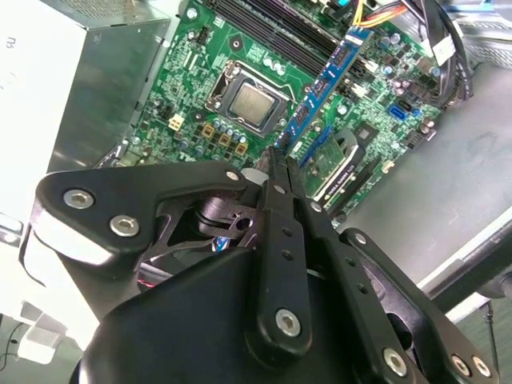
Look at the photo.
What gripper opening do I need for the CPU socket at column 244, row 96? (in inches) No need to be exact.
2
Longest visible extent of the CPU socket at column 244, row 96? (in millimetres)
69
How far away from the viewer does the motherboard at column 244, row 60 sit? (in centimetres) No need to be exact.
28
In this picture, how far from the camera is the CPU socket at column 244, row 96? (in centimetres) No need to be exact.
29
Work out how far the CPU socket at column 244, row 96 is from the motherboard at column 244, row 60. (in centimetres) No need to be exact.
3
